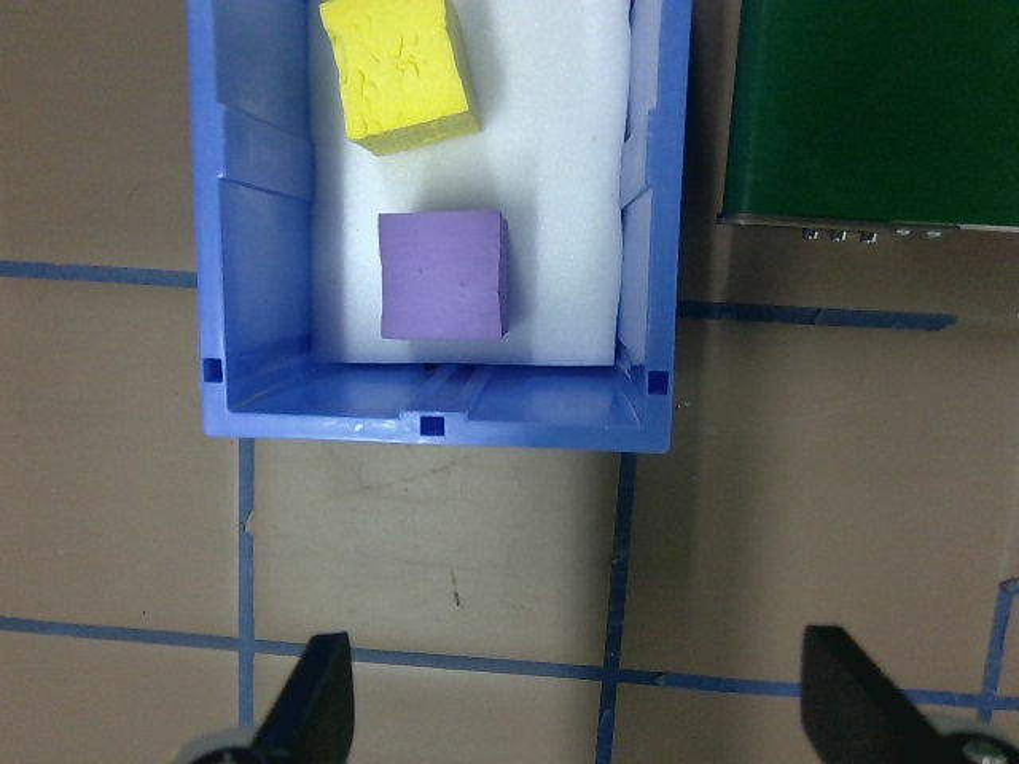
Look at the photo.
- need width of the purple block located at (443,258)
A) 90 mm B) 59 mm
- B
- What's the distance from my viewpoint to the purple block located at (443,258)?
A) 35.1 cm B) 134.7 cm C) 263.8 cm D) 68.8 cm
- A
